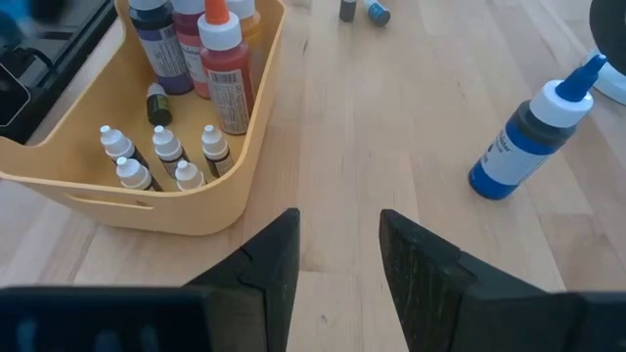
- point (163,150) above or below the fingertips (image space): above
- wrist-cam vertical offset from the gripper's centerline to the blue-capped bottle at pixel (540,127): up: 0.6 inches
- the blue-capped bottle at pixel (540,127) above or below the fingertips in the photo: above
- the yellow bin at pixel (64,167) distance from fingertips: 8.0 inches
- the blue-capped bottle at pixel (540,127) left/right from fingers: right: 4.9 inches
